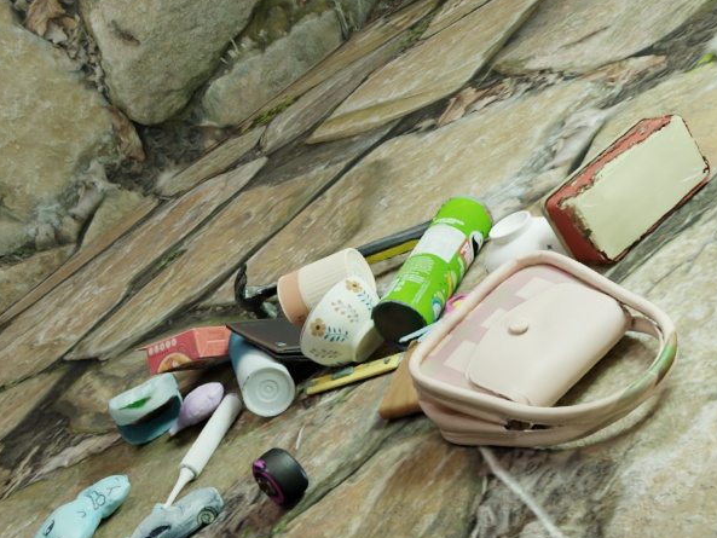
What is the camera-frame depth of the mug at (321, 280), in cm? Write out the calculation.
Edges: (278, 300), (373, 273)
Real span across the view ≈ 13.2 cm
Span in pixels = √((373 − 278)² + (300 − 273)²) = 99 px
Focal length ≈ 1110 px
Depth = focal length × real span ÷ span in pixels = 1110 × 13.2 ÷ 99 = 148.0 cm
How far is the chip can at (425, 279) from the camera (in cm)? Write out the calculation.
Edges: (479, 201), (387, 342)
Real span across the view ≈ 20.1 cm
Span in pixels = √((479 − 387)² + (342 − 201)²) = 168 px
Depth = focal length × real span ÷ span in pixels = 1110 × 20.1 ÷ 168 = 132.8 cm
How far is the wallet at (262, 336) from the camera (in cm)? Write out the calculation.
Edges: (237, 321), (307, 360)
Real span across the view ≈ 10.1 cm
Span in pixels = √((307 − 237)² + (360 − 321)²) = 80 px
Depth = focal length × real span ÷ span in pixels = 1110 × 10.1 ÷ 80 = 140.1 cm
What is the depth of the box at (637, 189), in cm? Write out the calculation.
Edges: (564, 245), (692, 136)
Real span across the view ≈ 17.6 cm
Span in pixels = √((692 − 564)² + (245 − 136)²) = 168 px
Depth = focal length × real span ÷ span in pixels = 1110 × 17.6 ÷ 168 = 116.3 cm
